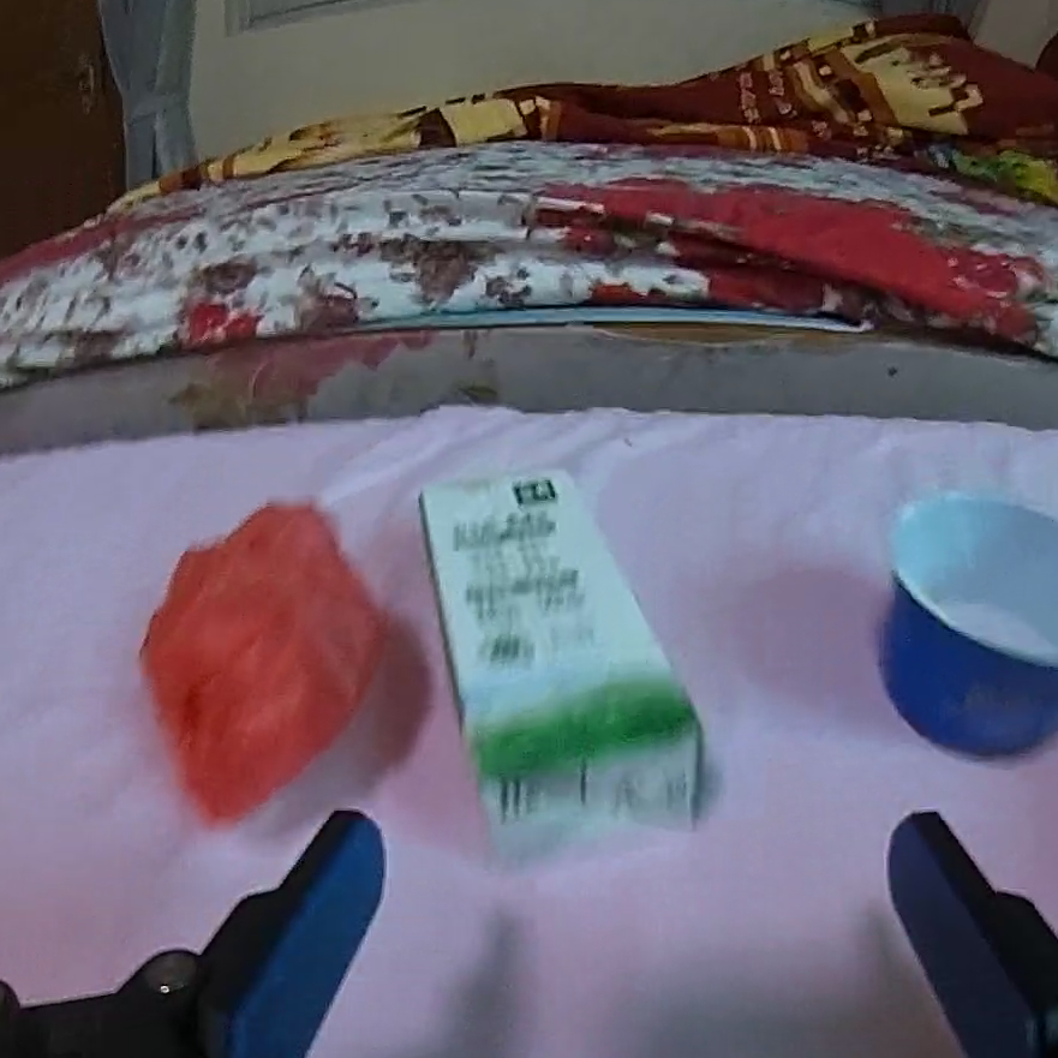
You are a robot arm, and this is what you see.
Across, is the white-and-green carton bigger than 80 millimetres? Return a boolean. False
closer one? the white-and-green carton / the crumpled red plastic bag The crumpled red plastic bag
